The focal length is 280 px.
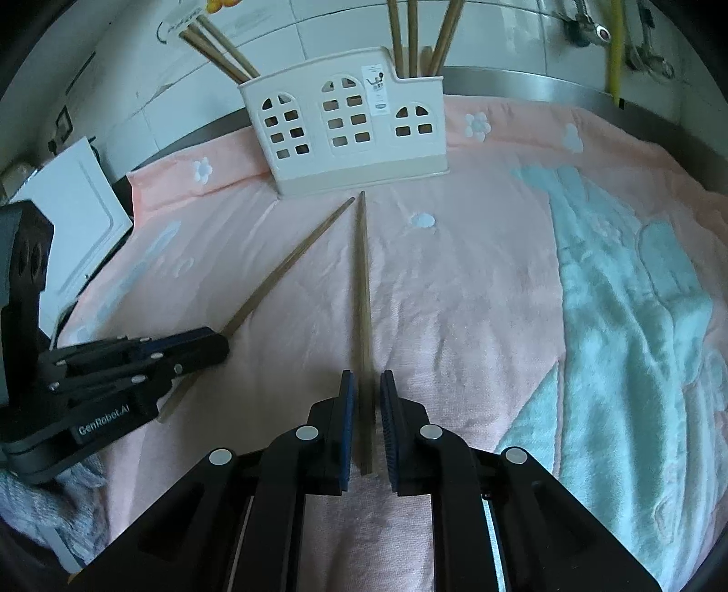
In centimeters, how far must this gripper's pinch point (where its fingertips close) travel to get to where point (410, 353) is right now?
2.7

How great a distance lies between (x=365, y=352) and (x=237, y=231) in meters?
0.204

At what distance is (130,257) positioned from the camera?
0.326m

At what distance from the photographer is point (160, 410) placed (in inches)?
5.40

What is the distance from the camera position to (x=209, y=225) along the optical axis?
11.61 inches

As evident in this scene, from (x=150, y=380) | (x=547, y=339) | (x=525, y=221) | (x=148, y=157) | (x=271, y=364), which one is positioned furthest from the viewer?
(x=148, y=157)

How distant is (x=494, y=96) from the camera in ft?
0.818

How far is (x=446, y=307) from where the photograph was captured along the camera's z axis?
0.489ft

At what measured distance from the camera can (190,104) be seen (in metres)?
0.303

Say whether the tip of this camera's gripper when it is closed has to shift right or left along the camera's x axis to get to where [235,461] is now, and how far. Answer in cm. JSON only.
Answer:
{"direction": "left", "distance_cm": 3.7}

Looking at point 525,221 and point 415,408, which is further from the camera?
point 525,221

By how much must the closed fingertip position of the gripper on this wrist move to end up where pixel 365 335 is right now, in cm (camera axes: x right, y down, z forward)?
(0.0, -2.3, 1.8)

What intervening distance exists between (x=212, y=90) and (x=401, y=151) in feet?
1.105

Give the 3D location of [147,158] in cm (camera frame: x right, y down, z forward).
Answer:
(-43.6, -30.4, 37.5)

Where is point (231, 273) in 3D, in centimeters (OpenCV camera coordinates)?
(-10.9, -3.0, 21.3)

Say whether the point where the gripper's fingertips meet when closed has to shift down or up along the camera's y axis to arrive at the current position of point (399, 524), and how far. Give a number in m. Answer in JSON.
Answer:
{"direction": "down", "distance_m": 0.047}

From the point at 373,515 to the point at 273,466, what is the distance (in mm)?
56

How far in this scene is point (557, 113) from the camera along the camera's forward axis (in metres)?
0.233

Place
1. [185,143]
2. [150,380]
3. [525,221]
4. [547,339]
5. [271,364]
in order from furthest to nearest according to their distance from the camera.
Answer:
[185,143]
[525,221]
[271,364]
[547,339]
[150,380]

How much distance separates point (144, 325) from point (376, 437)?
0.730 ft

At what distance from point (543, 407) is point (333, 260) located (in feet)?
0.521

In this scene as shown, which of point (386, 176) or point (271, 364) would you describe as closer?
point (271, 364)

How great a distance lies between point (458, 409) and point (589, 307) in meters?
0.104

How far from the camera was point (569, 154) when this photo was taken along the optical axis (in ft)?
0.855

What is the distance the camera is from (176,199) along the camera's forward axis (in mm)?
392

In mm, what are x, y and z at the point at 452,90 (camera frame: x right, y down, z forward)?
(111, -276, 259)

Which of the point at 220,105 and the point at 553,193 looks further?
the point at 220,105
